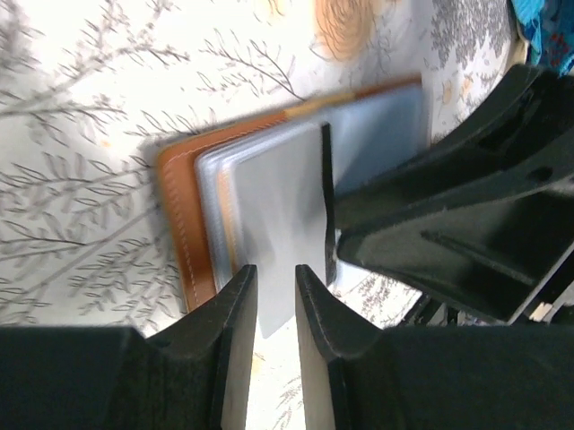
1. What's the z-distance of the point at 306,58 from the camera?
The depth is 157 mm.
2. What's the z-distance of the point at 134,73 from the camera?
The depth is 111 mm.
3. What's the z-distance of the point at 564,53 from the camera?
The depth is 326 mm.
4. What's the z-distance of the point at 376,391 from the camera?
The depth is 42 mm.
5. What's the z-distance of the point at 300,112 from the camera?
The depth is 162 mm.
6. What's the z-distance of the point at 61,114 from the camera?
The depth is 101 mm.
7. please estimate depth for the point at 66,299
Maybe 115 mm.
